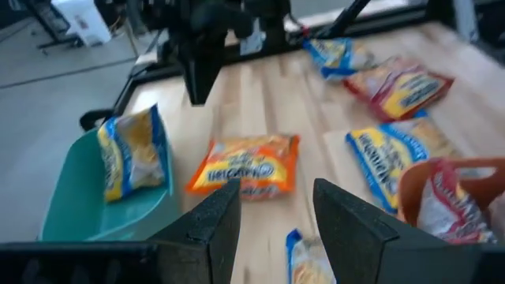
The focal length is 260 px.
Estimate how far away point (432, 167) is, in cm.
24.0
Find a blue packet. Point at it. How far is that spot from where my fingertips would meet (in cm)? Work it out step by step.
Where the fingertips would meet: pixel (278, 189), depth ≈ 11.0 cm
Blue packet: pixel (342, 57), depth ≈ 47.8 cm
Forward = object depth − fingertip depth = 47.8 − 11.0 = 36.8 cm
Right of the fingertips ≈ 15.5 cm
Down from the fingertips ≈ -18.1 cm
Straight-line distance = √(forward² + right² + down²) = √(36.8² + 15.5² + (-18.1)²) = 43.8 cm
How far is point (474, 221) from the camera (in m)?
0.198
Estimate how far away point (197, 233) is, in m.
0.062
